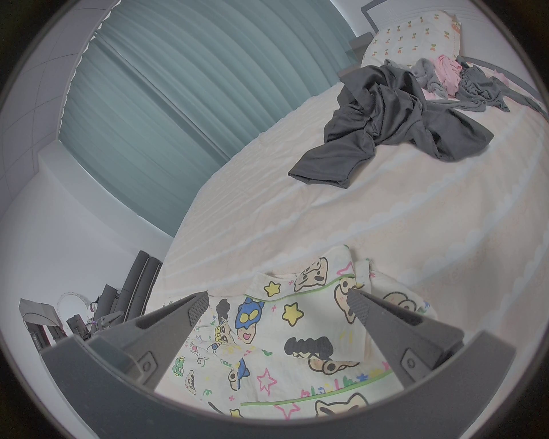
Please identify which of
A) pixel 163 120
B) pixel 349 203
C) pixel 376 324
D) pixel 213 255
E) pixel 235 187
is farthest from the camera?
pixel 163 120

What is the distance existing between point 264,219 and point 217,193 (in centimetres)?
51.3

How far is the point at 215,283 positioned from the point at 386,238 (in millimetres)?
317

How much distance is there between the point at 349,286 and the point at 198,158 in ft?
5.420

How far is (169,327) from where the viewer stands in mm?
48

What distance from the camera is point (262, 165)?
0.533 meters

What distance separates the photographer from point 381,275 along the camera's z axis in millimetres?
117

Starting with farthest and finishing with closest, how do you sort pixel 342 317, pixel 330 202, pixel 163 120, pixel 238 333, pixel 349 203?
pixel 163 120 > pixel 330 202 > pixel 349 203 > pixel 238 333 > pixel 342 317

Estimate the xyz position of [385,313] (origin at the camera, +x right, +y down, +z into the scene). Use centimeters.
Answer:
(5.2, 4.4, 5.2)

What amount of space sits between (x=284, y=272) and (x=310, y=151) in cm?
23.2

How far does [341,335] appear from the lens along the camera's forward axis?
0.094 meters

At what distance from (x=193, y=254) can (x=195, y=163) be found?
1.279m

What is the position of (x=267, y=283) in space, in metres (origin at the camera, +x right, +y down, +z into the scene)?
(-0.009, 0.085, 0.190)

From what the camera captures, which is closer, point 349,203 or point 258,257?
point 349,203

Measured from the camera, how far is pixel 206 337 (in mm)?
180

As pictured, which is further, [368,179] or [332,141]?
[332,141]

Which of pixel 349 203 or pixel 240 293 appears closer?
pixel 349 203

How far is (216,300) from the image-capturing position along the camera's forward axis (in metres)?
0.228

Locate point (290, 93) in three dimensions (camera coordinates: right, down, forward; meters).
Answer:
(0.143, -1.069, 1.013)

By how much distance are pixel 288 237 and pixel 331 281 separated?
0.381 ft

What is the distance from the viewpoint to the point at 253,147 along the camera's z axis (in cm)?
83.8

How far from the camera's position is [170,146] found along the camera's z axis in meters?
1.220

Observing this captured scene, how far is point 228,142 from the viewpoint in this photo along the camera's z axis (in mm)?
1277
